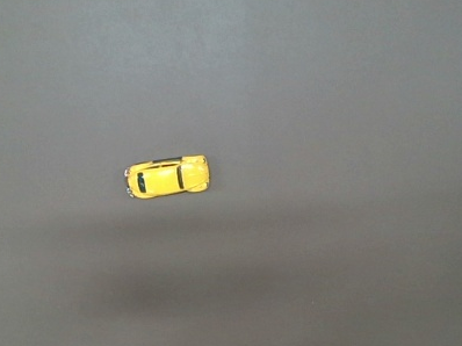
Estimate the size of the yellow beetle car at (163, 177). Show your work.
True size ~ 11.0 cm
Edge pixels: (125, 182), (209, 172)
Size in pixels = sqrt((209 - 125)**2 + (182 - 172)**2) = 85 px
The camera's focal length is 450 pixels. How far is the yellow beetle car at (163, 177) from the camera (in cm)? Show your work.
Distance from the camera = focal length * true size / size in pixels = 450 * 11.0 / 85 = 58.2 cm
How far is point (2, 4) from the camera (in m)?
0.541
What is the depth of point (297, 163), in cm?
59.8
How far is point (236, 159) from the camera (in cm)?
59.6
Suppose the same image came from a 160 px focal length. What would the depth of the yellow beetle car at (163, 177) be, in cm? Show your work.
Distance from the camera = focal length * true size / size in pixels = 160 * 11.0 / 85 = 20.7 cm
